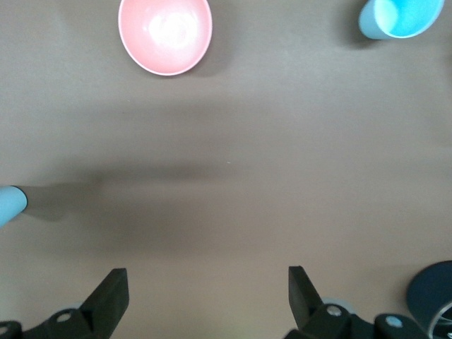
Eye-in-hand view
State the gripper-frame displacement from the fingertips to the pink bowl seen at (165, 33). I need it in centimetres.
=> Left 8.4cm / up 24.3cm / forward 29.3cm
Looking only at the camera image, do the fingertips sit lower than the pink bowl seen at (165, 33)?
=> Yes
